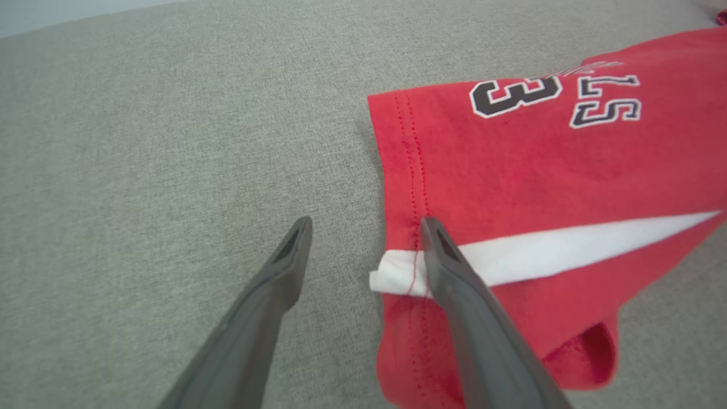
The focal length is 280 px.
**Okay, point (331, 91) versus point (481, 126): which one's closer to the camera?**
Point (481, 126).

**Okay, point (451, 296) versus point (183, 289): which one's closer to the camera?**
Point (451, 296).

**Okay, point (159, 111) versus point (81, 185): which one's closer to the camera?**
Point (81, 185).

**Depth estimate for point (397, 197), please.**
About 11 centimetres.

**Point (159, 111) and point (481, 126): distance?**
About 16 centimetres.

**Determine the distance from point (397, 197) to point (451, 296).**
About 5 centimetres.

